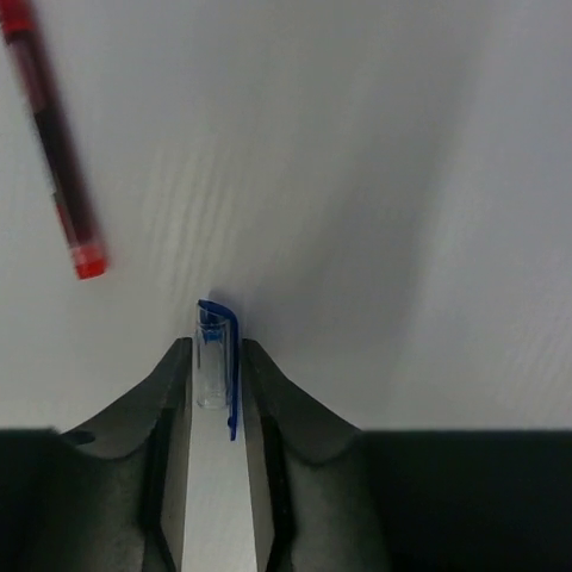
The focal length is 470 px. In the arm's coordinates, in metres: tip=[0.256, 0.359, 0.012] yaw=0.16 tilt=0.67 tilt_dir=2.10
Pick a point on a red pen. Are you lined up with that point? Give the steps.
Red pen: at (18, 26)
Spot straight below the gripper: (219, 349)
Offset right in the image ≈ -0.057 m
Offset up in the image ≈ 0.097 m
Image right, in the arm's axes = (cos(yaw), sin(yaw)) = (cos(0.16), sin(0.16)) = (0.987, 0.159)
Image up, in the arm's axes = (-sin(yaw), cos(yaw)) = (-0.159, 0.987)
Move = offset right × image right + offset up × image up = -0.057 × (0.987, 0.159) + 0.097 × (-0.159, 0.987) = (-0.072, 0.087) m
New position = tip + move = (0.256, 0.359) + (-0.072, 0.087) = (0.184, 0.446) m
Length of the move = √((-0.072)² + 0.087²) = 0.113 m
Lined up (within 0.02 m)? 0.113 ≥ 0.02, so no
